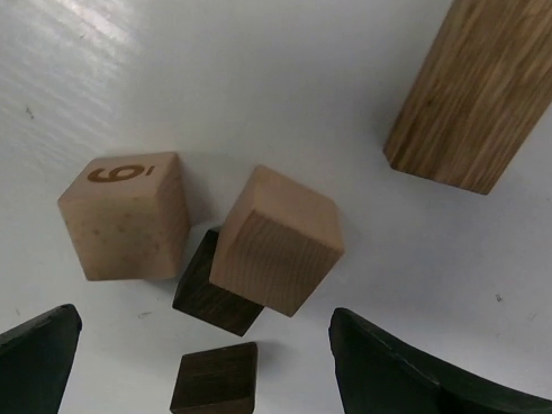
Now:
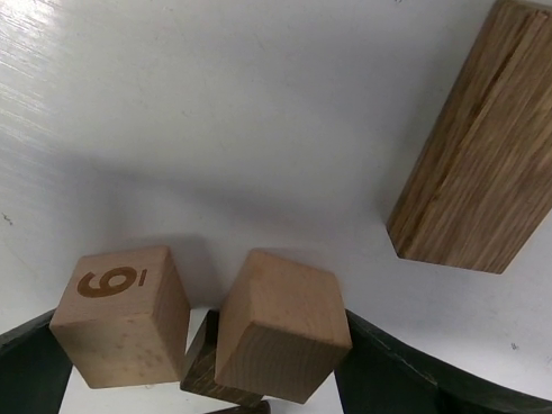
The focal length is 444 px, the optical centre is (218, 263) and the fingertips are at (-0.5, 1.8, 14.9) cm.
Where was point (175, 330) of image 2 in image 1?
[175, 229]
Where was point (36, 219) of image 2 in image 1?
[55, 115]
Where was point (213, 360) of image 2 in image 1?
[209, 267]
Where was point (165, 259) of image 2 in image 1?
[173, 161]
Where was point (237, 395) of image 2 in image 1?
[227, 318]
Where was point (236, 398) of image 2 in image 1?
[226, 322]
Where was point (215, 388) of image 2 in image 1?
[206, 308]
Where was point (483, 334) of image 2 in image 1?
[470, 281]
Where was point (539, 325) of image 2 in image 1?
[523, 273]
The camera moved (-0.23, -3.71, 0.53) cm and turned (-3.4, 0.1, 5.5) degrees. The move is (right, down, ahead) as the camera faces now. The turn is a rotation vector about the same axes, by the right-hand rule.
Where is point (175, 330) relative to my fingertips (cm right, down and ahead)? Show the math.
Match in image 1: (175, 229)
Lens distortion: small
Corrected for the turn = (175, 229) rotated by (3.4, -0.1, -5.5) degrees = (170, 207)
Parallax in y = 207 - 330 = -123 px
Pixels from centre = 207 - 263 = -56 px
Depth = (focal length · move down - pixels from centre · move ahead) / parallax = (444 · (-3.71) - (-56) · 0.53) / (-123) = (-1647.24 - (-29.68)) / (-123) = -1617.56 / (-123) = 13.2 cm
Right of the camera = (x - centre x) · depth / focal length = (175 - 218) · 13.2 / 444 = -1.3 cm
Down from the camera = (y - centre y) · depth / focal length = (330 - 263) · 13.2 / 444 = 2.0 cm
Offset = (right, down, depth) - fingertips = (-1.3, 2.0, 13.2) - (-0.5, 1.8, 14.9) = (-0.8, 0.2, -1.7) cm
Would closing now pinch that exact spot? maybe
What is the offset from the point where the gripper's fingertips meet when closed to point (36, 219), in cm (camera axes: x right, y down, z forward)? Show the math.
Match in image 1: (55, 115)
Lens distortion: small
Corrected for the turn = (55, 115) rotated by (3.4, -0.1, -5.5) degrees = (36, 102)
Parallax in y = 102 - 219 = -117 px
Pixels from centre = 102 - 263 = -161 px
Depth = (focal length · move down - pixels from centre · move ahead) / parallax = (444 · (-3.71) - (-161) · 0.53) / (-117) = (-1647.24 - (-85.33)) / (-117) = -1561.91 / (-117) = 13.3 cm
Right of the camera = (x - centre x) · depth / focal length = (36 - 218) · 13.3 / 444 = -5.5 cm
Down from the camera = (y - centre y) · depth / focal length = (219 - 263) · 13.3 / 444 = -1.3 cm
Offset = (right, down, depth) - fingertips = (-5.5, -1.3, 13.3) - (-0.5, 1.8, 14.9) = (-5.0, -3.1, -1.6) cm
Would closing now pinch that exact spot? no
